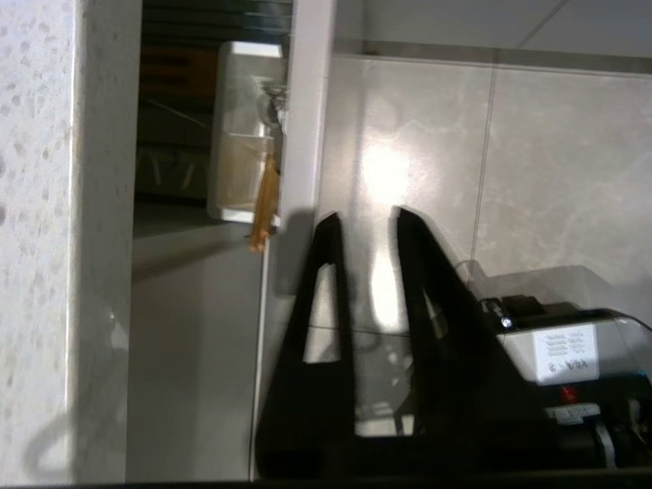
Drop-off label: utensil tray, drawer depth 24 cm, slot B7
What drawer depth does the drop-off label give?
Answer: 24 cm
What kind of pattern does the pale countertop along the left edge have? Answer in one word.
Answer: Speckled
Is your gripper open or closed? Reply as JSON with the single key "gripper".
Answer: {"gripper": "open"}
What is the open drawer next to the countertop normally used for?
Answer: Storing things
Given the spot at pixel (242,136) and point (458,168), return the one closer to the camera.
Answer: The spot at pixel (242,136)
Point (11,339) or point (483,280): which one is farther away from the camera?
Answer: Point (483,280)
